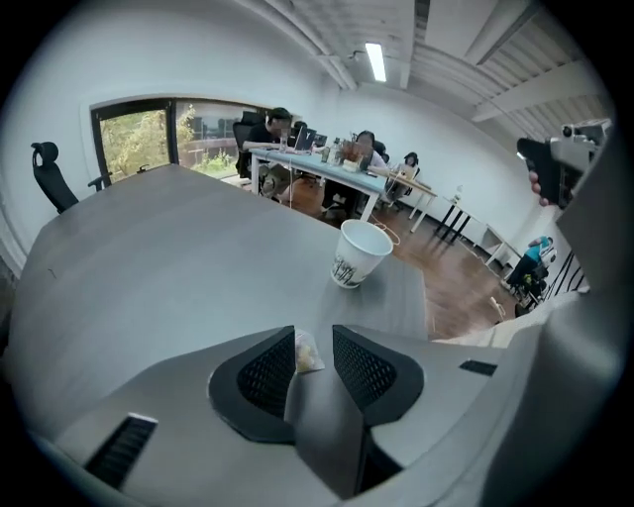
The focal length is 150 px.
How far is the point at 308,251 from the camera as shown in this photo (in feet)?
0.90

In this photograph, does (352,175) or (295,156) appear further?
(295,156)

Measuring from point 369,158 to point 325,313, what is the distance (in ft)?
4.55

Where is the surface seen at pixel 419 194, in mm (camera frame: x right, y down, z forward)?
(2558, -1379, 3108)

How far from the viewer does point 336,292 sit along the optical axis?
8.45 inches

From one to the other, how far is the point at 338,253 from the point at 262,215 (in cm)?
22.0

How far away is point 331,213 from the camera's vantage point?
6.897ft

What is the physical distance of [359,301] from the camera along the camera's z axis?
210mm

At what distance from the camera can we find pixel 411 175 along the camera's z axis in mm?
2118

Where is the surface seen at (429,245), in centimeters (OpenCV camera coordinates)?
(190.5, -9.2, 214.1)

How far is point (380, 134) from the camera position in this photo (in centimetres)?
278.0

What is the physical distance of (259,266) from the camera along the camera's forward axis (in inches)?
8.75

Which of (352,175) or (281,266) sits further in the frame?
(352,175)

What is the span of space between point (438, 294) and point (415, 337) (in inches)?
66.89

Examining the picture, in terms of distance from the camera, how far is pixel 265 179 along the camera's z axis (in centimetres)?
141.4

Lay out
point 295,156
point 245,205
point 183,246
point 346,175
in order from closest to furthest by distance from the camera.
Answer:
1. point 183,246
2. point 245,205
3. point 346,175
4. point 295,156

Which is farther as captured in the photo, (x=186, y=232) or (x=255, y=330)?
(x=186, y=232)

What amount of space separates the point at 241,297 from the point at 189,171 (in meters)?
0.70

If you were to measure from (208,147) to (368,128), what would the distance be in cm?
331.1

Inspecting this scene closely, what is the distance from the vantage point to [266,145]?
115.4 cm

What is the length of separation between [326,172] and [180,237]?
0.98 m

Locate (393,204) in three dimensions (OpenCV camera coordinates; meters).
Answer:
(1.833, -1.081, 3.174)

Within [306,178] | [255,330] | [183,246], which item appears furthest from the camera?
[306,178]
